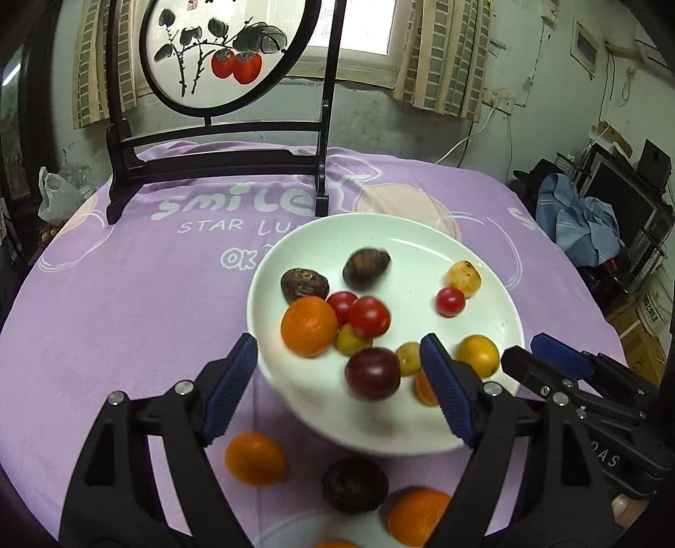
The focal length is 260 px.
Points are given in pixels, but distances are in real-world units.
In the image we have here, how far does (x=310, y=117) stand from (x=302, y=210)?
2.312ft

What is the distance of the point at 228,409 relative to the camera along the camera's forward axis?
0.248 feet

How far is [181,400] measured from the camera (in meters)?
0.063

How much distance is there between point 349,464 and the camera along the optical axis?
5.11 inches

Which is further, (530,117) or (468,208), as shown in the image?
(530,117)

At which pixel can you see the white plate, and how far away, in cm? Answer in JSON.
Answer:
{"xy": [422, 236], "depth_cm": 29.4}

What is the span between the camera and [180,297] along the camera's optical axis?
216mm

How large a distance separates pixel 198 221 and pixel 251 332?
198 millimetres

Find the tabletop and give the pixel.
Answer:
(105, 316)

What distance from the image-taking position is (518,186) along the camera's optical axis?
0.989 metres

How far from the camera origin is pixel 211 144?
0.435 m

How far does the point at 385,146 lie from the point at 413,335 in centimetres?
92.4

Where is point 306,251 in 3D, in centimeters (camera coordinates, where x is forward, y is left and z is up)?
(25.7, 3.1, 1.6)

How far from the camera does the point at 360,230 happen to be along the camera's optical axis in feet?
0.952

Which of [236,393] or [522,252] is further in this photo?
[522,252]

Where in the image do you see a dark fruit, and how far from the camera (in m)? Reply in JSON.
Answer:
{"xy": [354, 484], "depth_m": 0.116}

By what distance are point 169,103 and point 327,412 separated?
439mm

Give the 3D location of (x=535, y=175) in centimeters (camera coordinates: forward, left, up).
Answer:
(82.0, -85.1, 39.2)

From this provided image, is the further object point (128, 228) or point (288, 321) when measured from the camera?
point (128, 228)

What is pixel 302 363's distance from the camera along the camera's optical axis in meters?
0.186
